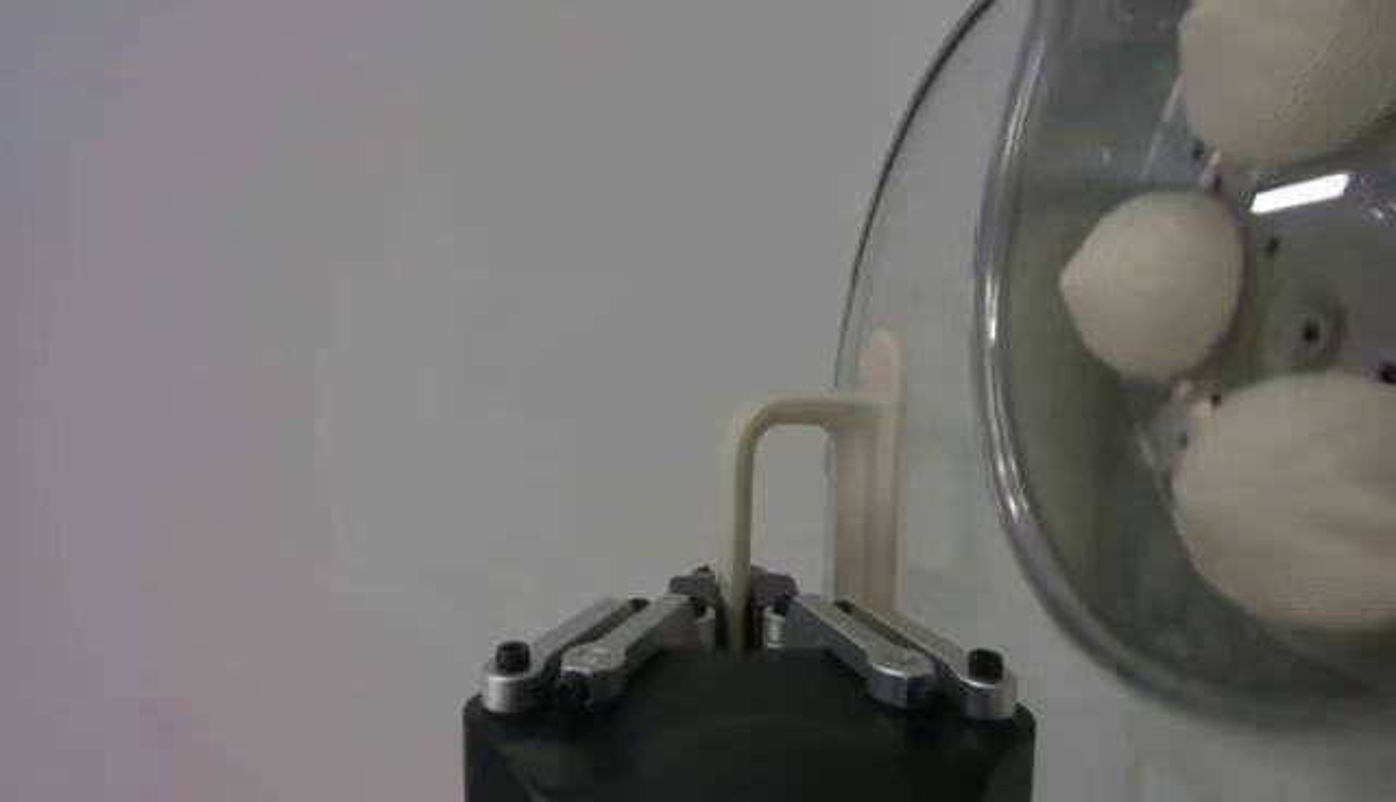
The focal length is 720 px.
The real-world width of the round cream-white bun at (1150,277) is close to 6.5 centimetres.
